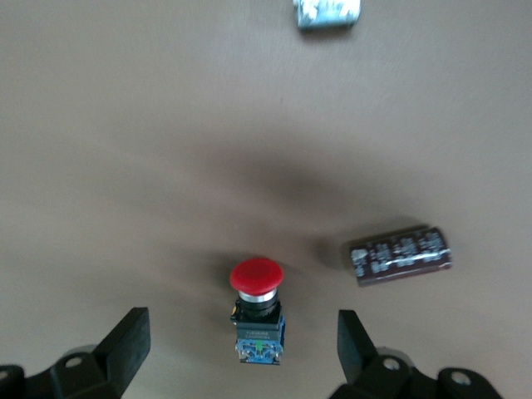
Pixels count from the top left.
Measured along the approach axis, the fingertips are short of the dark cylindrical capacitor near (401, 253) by 5 centimetres.
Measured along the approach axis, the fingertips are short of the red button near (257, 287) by 6 centimetres.
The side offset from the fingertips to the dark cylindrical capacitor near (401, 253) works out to 10 centimetres right.
